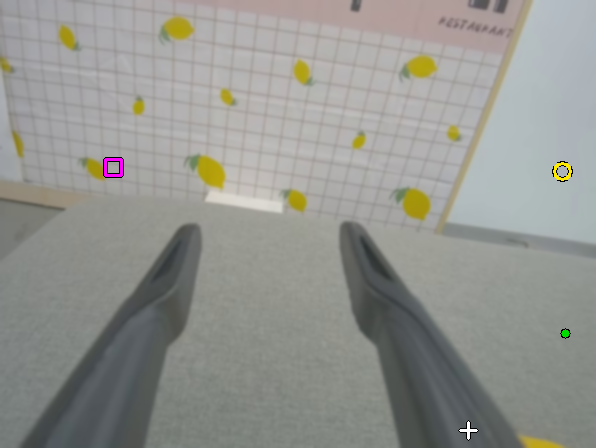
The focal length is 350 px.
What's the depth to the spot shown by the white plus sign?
Roughly 5.6 cm.
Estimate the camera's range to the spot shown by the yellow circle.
It's 114.0 cm away.
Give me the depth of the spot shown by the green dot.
Depth: 35.3 cm.
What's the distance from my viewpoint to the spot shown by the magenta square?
About 92.3 cm from the camera.
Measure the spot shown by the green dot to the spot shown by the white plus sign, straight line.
~37.9 cm
